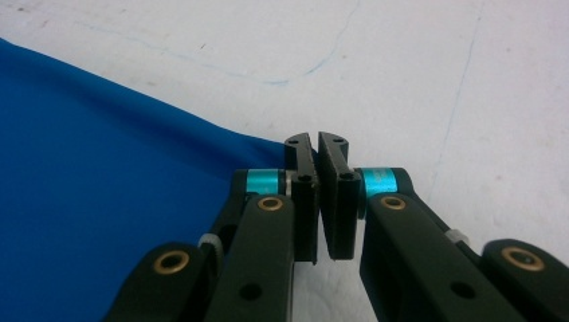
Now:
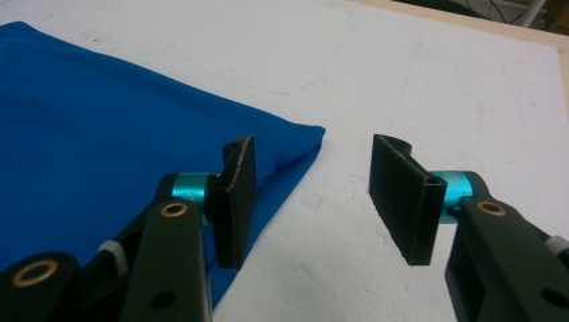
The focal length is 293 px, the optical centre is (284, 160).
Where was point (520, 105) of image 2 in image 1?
out of view
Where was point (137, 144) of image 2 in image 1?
[65, 187]
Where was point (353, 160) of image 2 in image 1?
hidden
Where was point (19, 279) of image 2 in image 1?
on the gripper
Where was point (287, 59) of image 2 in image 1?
[286, 22]
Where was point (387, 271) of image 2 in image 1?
out of view
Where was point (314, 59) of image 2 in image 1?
[326, 19]
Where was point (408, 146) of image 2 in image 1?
on the gripper
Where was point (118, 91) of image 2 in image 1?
[42, 96]
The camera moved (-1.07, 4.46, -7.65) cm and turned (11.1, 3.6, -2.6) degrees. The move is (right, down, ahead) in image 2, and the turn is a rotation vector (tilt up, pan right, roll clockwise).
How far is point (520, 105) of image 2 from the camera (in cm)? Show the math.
Same point in image 1: out of view, so can't triangulate
Estimated depth ≈ 23.6 cm
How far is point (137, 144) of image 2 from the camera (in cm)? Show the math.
Same point in image 1: (65, 187)
Lens distortion: small
Without the rotation = (65, 187) rotated by (-11.1, -3.6, 2.6) degrees = (24, 238)
Disparity in x = 24 - 137 = -113 px
Pixels from centre = 24 - 284 = -260 px
Depth = (focal length · move right - pixels from centre · move ahead) / disparity = (293 · (-1.07) - (-260) · (-7.65)) / (-113) = (-313.51 - 1989) / (-113) = -2302.51 / (-113) = 20.4 cm
